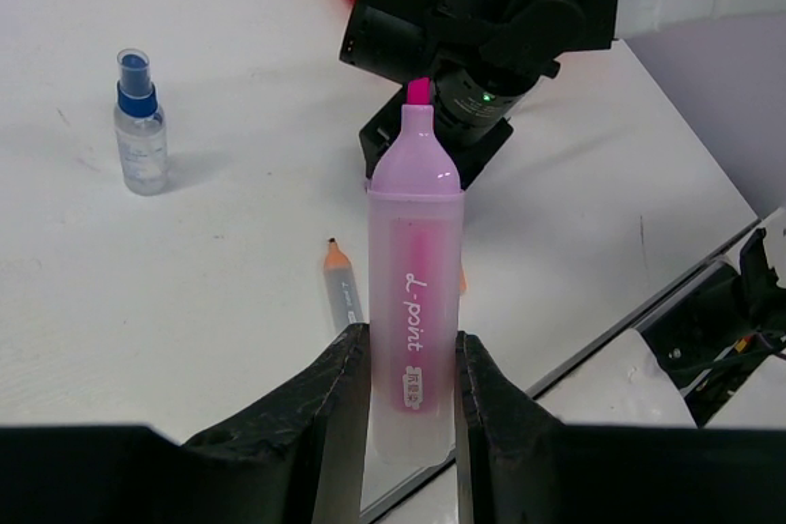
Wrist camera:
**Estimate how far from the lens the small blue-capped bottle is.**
about 34.9 cm

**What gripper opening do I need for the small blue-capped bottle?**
about 3.1 cm

